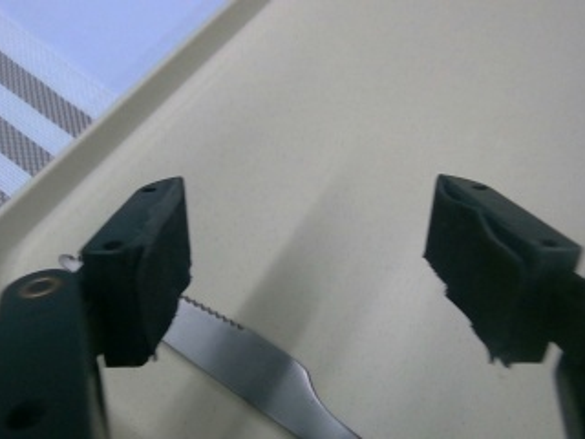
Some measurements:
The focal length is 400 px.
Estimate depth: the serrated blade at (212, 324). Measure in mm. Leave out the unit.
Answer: 144
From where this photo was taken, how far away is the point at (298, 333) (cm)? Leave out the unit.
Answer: 14.8
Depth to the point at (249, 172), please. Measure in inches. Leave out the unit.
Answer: 6.6
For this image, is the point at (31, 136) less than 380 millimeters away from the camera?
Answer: Yep.
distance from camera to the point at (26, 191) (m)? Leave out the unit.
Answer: 0.139
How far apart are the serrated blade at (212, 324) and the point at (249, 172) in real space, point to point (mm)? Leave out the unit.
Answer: 64
